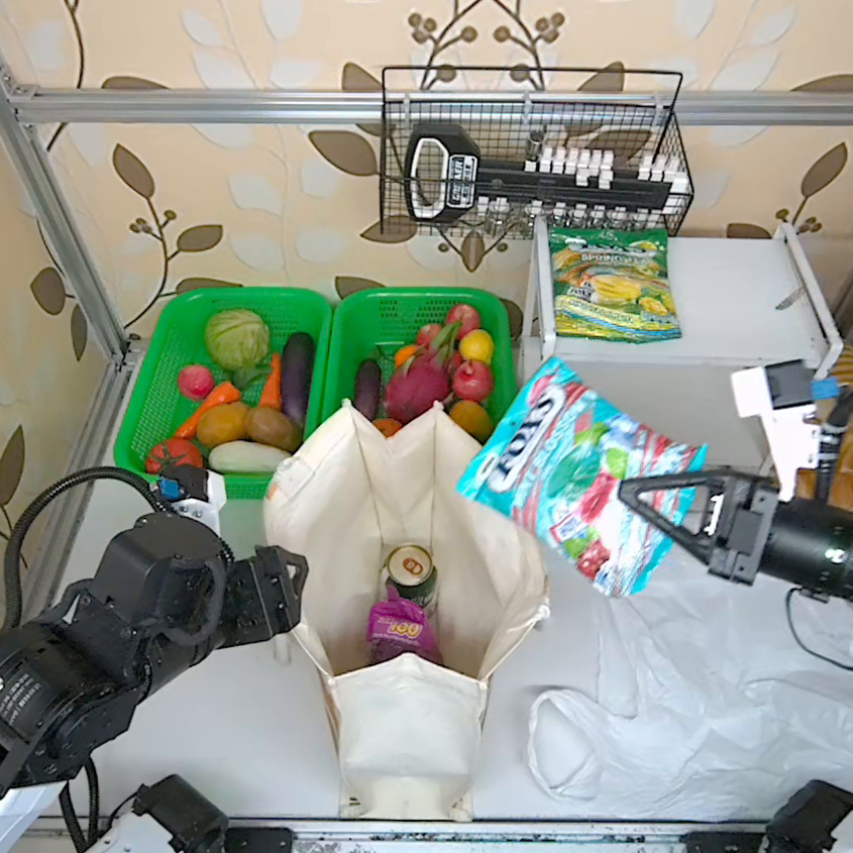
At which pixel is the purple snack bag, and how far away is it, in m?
(395, 626), 0.783 m
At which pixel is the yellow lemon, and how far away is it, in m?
(475, 345), 1.126 m
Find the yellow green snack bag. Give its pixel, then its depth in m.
(618, 285), 0.779 m
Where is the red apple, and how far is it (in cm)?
(465, 372), 109.4 cm
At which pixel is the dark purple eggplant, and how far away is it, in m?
(298, 352), 1.148 m
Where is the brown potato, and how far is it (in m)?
(269, 427), 1.035 m
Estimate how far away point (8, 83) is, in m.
0.912
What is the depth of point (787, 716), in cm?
81.9
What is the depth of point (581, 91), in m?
0.933
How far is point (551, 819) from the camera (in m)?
0.781
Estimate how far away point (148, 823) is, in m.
0.645
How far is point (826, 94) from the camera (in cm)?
92.4
